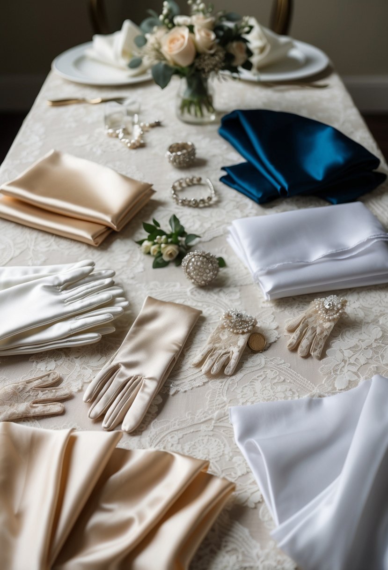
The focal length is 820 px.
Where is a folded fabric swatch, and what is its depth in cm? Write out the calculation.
Pixel: (296, 158)
Opposite edges: (219, 133), (384, 179)
Span in the image = sqrt((384 - 219)**2 + (179 - 133)**2) = 171 px
Actual span ~ 31.4 cm
Depth = focal length * actual span / span in the image = 820 * 31.4 / 171 = 150.6 cm
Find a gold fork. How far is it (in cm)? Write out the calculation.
Pixel: (83, 100)
Opposite edges: (47, 102), (126, 98)
Span in the image = sqrt((126 - 47)**2 + (102 - 98)**2) = 79 px
Actual span ~ 17.3 cm
Depth = focal length * actual span / span in the image = 820 * 17.3 / 79 = 179.6 cm
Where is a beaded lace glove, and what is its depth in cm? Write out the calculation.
Pixel: (226, 343)
Opposite edges: (206, 373), (245, 314)
Span in the image = sqrt((245 - 206)**2 + (373 - 314)**2) = 71 px
Actual span ~ 10.1 cm
Depth = focal length * actual span / span in the image = 820 * 10.1 / 71 = 116.6 cm
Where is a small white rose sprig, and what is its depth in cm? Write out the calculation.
Pixel: (168, 243)
Opposite edges: (139, 239), (223, 261)
Span in the image = sqrt((223 - 139)**2 + (261 - 239)**2) = 87 px
Actual span ~ 14.1 cm
Depth = focal length * actual span / span in the image = 820 * 14.1 / 87 = 132.9 cm
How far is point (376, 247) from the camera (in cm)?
129.8
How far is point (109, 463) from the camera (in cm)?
102.2
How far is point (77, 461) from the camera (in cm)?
100.7
